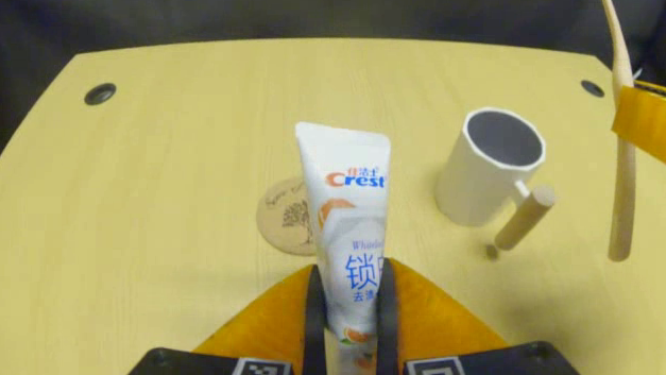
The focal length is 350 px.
The Euclidean distance from the light wooden table at (149, 163) to the round coaster at (290, 216) measures 191 millimetres.
From where the picture was taken, the light wooden table at (149, 163) is about 364 millimetres away.
The depth of the point at (617, 272) is 285 millimetres.
From the viewpoint of this photo, the white toothpaste tube at (345, 205) is 115 millimetres away.
The round coaster at (290, 216) appears at a camera distance of 328 millimetres.
